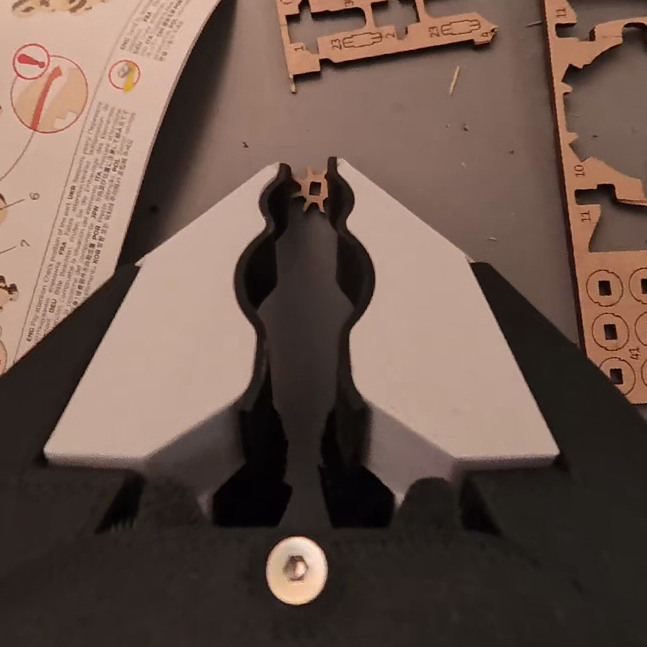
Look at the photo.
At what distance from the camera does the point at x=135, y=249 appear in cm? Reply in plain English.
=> About 15.0 cm.
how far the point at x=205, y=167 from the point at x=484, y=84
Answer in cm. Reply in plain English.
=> It's about 9.0 cm.
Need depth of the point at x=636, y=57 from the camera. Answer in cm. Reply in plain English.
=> The camera is 14.8 cm from the point at x=636, y=57.
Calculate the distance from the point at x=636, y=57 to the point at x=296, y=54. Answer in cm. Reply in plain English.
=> About 10.6 cm.
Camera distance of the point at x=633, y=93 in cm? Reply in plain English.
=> Roughly 14.9 cm.
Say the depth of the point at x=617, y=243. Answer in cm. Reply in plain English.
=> It's about 15.2 cm away.
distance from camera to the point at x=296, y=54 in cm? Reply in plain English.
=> About 14.4 cm.
